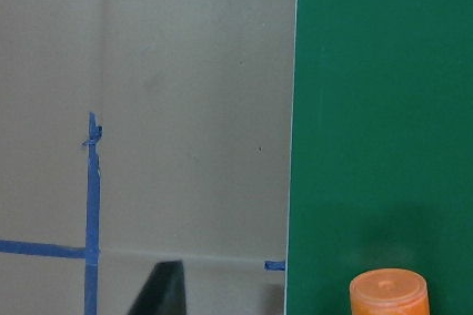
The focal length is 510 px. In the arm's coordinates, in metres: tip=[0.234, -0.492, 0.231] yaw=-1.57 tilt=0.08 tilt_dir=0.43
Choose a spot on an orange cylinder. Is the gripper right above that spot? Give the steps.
Orange cylinder: pixel (389, 296)
Where the gripper would land: (330, 174)
Gap right in the image ≈ 0.030 m
Gap up in the image ≈ -0.062 m
Image right, in the arm's axes = (cos(yaw), sin(yaw)) = (cos(-1.57), sin(-1.57)) = (0.001, -1.000)
Image up, in the arm's axes = (-sin(yaw), cos(yaw)) = (1.000, 0.001)
Move = gap right × image right + gap up × image up = 0.030 × (0.001, -1.000) + (-0.062) × (1.000, 0.001) = (-0.062, -0.030) m
Target = tip + move = (0.234, -0.492) + (-0.062, -0.030) = (0.172, -0.522) m
Length of the move = √((-0.062)² + (-0.030)²) = 0.069 m
Lined up (within 0.02 m)? 0.069 ≥ 0.02, so no
